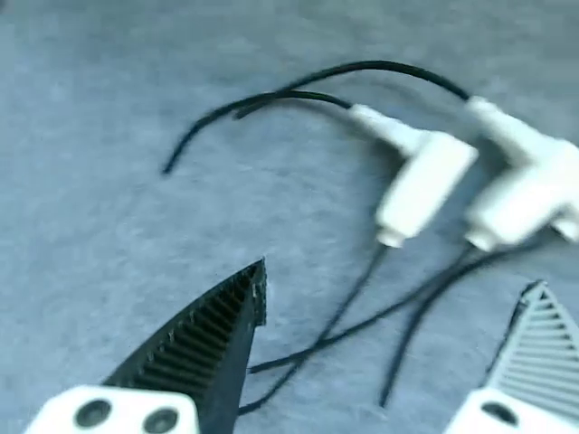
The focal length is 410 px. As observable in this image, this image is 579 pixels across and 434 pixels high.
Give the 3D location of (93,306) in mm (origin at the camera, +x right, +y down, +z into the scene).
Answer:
(-122, 56, 258)

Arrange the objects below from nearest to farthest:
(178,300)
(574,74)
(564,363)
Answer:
(564,363) < (574,74) < (178,300)

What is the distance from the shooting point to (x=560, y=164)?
174 millimetres

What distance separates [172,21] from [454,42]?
6.31 inches

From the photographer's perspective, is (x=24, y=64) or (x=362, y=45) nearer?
(x=362, y=45)

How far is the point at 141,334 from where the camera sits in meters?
0.251

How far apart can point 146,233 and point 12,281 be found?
0.341 feet

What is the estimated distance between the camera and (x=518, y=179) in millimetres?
179

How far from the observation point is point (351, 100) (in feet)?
0.725

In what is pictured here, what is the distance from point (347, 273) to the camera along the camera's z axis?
222 mm

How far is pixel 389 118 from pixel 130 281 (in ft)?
0.584

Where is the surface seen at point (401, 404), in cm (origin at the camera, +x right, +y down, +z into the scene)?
(6.0, 9.9, 21.7)

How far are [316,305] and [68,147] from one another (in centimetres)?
18.4

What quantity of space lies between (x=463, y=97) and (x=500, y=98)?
0.70 inches

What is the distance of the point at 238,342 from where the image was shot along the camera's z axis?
104mm

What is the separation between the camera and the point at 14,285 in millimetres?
271

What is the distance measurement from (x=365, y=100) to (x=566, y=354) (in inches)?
6.45

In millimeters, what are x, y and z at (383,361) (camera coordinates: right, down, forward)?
(51, 77, 219)

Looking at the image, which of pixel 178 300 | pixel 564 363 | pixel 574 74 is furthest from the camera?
pixel 178 300

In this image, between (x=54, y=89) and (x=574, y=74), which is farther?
(x=54, y=89)

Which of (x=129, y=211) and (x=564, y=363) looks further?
(x=129, y=211)

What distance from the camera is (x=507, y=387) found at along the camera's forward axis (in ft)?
0.256

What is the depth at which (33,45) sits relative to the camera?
265mm
